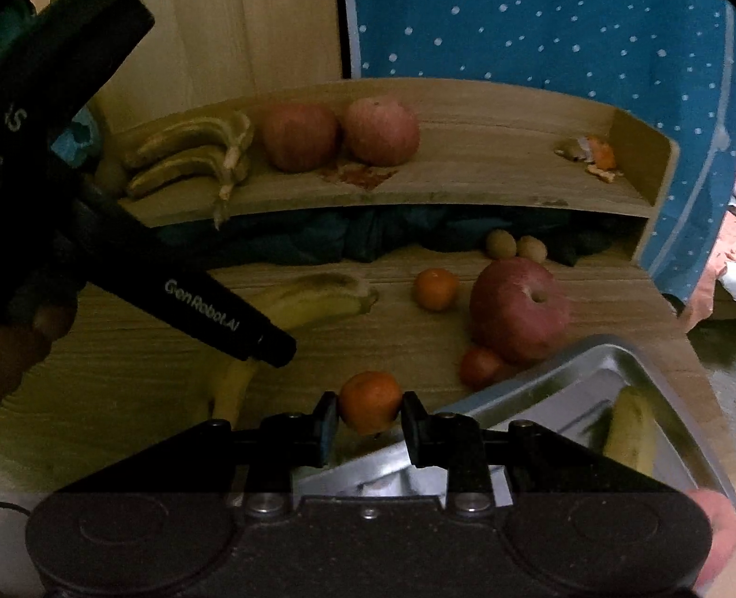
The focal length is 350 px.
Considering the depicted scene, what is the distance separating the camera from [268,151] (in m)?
0.273

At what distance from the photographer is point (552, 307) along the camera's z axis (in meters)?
0.193

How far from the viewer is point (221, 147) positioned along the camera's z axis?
27.7cm

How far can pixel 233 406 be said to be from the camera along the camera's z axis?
16.4 cm

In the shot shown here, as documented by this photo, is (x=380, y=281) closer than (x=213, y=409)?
No

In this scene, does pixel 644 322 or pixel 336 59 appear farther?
pixel 336 59

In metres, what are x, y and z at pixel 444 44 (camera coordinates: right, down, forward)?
(0.071, -0.240, 0.261)

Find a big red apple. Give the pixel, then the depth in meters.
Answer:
(519, 305), 0.191 meters

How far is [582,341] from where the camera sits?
0.211 m

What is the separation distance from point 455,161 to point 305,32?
190 mm

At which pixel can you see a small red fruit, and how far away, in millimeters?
(481,366), 200 millimeters

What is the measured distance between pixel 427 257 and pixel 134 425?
27.2 centimetres

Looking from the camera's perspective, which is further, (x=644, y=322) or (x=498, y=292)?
(x=644, y=322)

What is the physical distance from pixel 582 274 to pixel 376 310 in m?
0.191

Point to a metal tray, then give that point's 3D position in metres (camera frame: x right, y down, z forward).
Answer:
(577, 369), at (0.140, 0.045, 0.201)

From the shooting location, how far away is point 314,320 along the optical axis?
0.193 m

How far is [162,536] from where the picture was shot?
3.9 cm

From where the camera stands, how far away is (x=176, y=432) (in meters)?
0.195

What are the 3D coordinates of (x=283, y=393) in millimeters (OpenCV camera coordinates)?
(-54, 60, 215)

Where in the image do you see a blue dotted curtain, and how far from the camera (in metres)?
[554, 49], 0.249 metres

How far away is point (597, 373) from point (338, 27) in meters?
0.362
